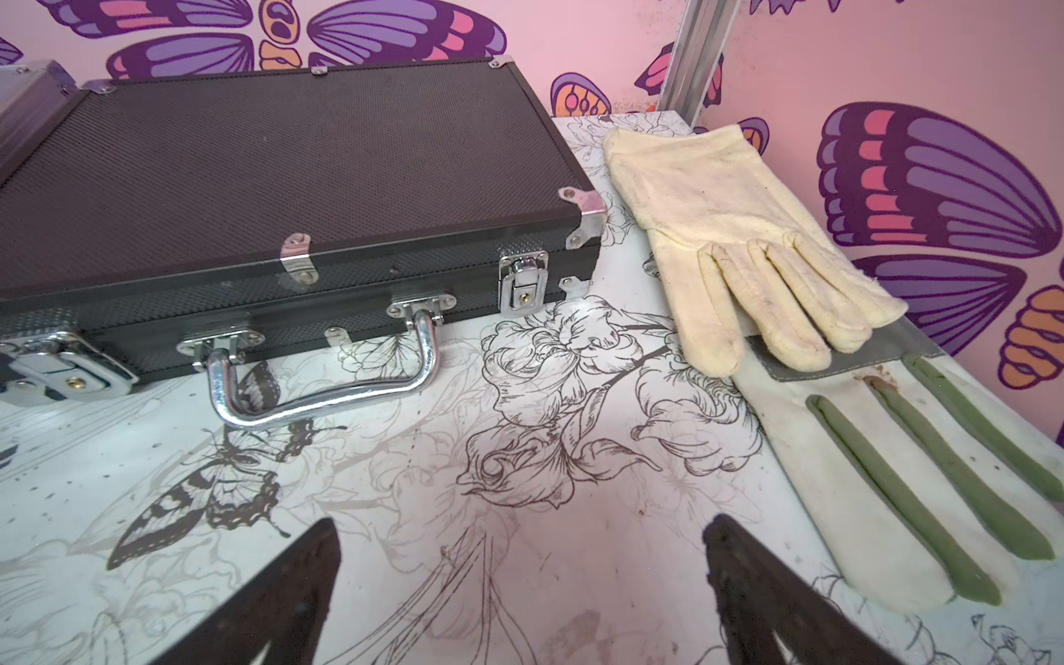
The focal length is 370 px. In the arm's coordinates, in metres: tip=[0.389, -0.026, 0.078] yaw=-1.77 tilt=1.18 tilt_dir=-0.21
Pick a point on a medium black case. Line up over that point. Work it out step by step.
Medium black case: at (286, 173)
Going straight down, the gripper lands at: (518, 588)
Gap right in the image ≈ -0.130 m
Gap up in the image ≈ 0.165 m
Image right, in the arm's axes = (cos(yaw), sin(yaw)) = (cos(-1.77), sin(-1.77)) = (-0.198, -0.980)
Image up, in the arm's axes = (-sin(yaw), cos(yaw)) = (0.980, -0.198)
Move = gap right × image right + gap up × image up = -0.130 × (-0.198, -0.980) + 0.165 × (0.980, -0.198) = (0.187, 0.095) m
New position = tip + move = (0.389, -0.026) + (0.187, 0.095) = (0.576, 0.069) m
Distance to move = √(0.187² + 0.095²) = 0.210 m
Lined up before moving (within 0.02 m)? 0.210 ≥ 0.02, so no
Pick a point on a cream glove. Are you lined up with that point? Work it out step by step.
Cream glove: at (719, 231)
Going straight down, the gripper lands at: (518, 588)
Gap right in the image ≈ 0.129 m
Gap up in the image ≈ 0.184 m
Image right, in the arm's axes = (cos(yaw), sin(yaw)) = (cos(-1.77), sin(-1.77)) = (-0.198, -0.980)
Image up, in the arm's axes = (-sin(yaw), cos(yaw)) = (0.980, -0.198)
Move = gap right × image right + gap up × image up = 0.129 × (-0.198, -0.980) + 0.184 × (0.980, -0.198) = (0.155, -0.163) m
New position = tip + move = (0.389, -0.026) + (0.155, -0.163) = (0.544, -0.189) m
Distance to move = √(0.155² + (-0.163)²) = 0.225 m
Lined up (within 0.02 m)? 0.225 ≥ 0.02, so no
